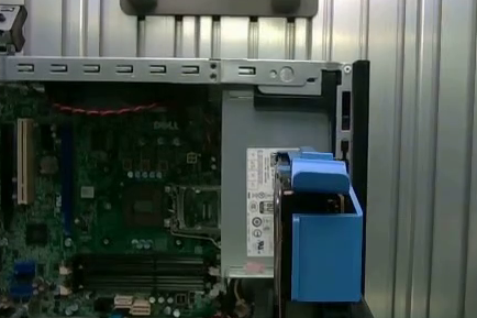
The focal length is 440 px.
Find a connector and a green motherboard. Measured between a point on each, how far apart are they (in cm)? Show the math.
Connector: pixel (24, 125), depth ≈ 43.0 cm
Green motherboard: pixel (104, 210), depth ≈ 44.8 cm
Gap across the image ≈ 11.4 cm
Depth gap = 44.8 − 43.0 = 1.8 cm
Straight-line distance = √(gap across the image² + depth gap²) = √(11.4² + 1.8²) = 11.5 cm
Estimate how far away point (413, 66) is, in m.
0.472
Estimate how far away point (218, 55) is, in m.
0.465
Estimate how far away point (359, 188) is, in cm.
30.0
